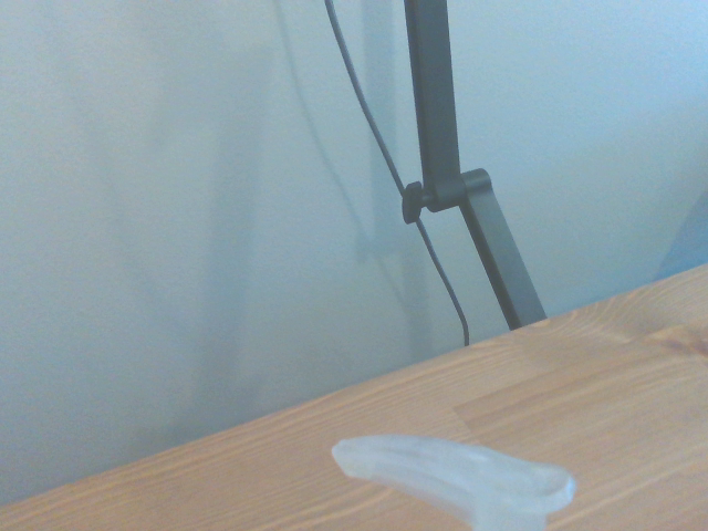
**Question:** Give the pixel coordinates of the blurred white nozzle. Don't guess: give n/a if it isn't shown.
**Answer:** column 456, row 476

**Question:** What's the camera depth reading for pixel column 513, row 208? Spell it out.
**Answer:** Seventy-nine centimetres

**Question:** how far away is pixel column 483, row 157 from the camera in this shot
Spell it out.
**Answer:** Seventy-three centimetres

